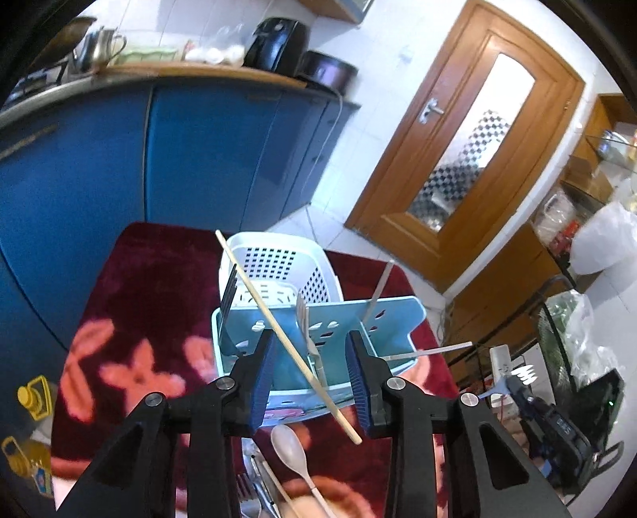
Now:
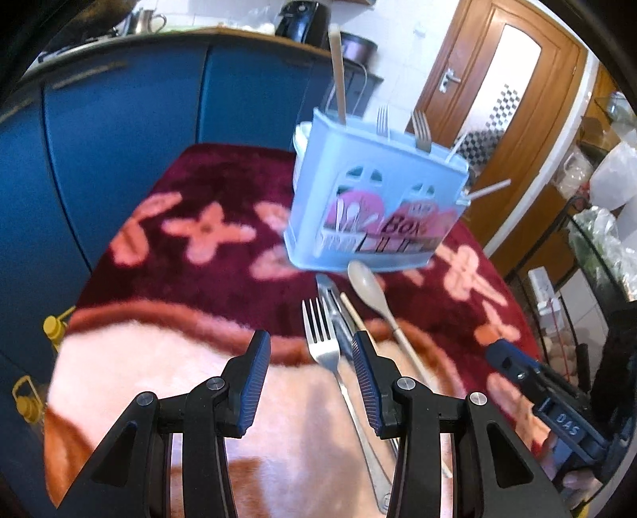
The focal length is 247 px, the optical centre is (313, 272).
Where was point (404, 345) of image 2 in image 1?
[319, 500]
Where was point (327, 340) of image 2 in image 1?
[250, 499]
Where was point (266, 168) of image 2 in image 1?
[201, 273]
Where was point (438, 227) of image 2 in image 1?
hidden
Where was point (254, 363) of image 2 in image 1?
on the gripper
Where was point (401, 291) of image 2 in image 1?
[327, 443]
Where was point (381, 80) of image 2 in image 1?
[358, 107]
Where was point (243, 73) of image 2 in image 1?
[196, 117]
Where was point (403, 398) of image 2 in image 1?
on the gripper
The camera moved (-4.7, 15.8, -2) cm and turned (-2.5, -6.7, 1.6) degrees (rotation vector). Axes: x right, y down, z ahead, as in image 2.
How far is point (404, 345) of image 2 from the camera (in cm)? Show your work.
In image 1: (319, 500)
Lens distortion: too large to triangulate
Depth by eye ~ 19.6 cm
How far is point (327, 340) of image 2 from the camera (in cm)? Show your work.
In image 1: (250, 499)
Lens distortion: too large to triangulate
Depth by eye ~ 18.8 cm
